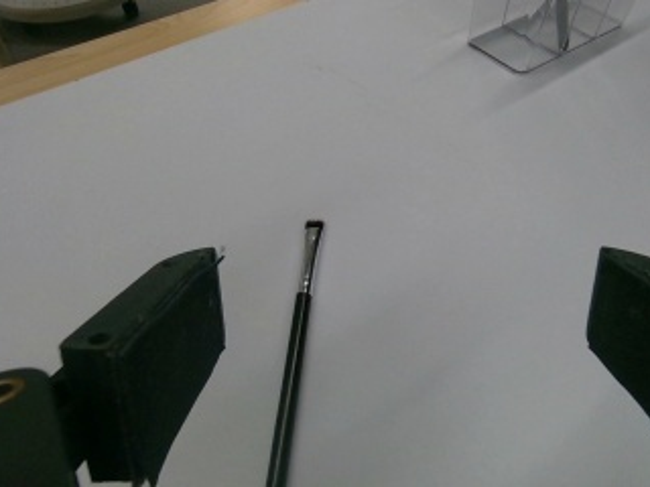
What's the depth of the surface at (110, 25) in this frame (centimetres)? Approximately 163.8 cm.
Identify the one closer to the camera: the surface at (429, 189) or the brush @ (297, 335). The brush @ (297, 335).
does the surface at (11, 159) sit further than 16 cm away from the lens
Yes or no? Yes.
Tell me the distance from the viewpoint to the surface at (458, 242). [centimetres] Approximately 22.6 cm.
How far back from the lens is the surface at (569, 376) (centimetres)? Approximately 17.9 cm.
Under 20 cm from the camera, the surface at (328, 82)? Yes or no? No.
